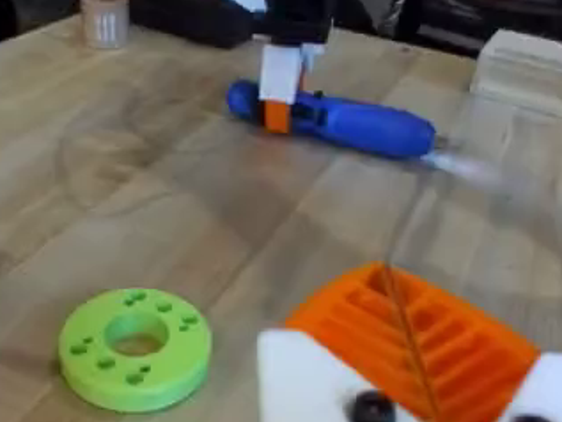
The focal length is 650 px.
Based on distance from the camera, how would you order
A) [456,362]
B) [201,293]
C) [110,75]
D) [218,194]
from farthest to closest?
[110,75]
[218,194]
[201,293]
[456,362]

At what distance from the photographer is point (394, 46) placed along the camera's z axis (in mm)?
965

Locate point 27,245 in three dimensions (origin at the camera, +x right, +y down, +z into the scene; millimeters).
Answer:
(-188, 25, 464)

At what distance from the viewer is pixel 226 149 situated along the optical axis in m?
0.631

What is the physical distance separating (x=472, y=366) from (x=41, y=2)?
257.9 cm

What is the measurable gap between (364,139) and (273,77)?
10.6 centimetres

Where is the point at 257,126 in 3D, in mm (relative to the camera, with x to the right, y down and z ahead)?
(-25, -87, 683)

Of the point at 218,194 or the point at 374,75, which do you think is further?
the point at 374,75

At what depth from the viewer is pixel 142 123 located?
0.658 meters

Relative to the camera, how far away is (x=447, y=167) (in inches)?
25.94

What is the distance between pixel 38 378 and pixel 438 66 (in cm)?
71.7

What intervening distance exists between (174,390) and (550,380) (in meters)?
0.256

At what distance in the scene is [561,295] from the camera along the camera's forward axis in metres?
0.503

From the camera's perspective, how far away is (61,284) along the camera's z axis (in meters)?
0.432

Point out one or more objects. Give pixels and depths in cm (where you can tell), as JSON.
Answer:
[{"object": "lime-green ring disc", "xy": [132, 346]}, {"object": "screwdriver", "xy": [353, 119], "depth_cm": 63.5}]

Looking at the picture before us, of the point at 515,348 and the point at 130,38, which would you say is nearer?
the point at 515,348

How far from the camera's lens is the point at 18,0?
250.5 centimetres

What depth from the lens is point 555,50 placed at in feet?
2.856
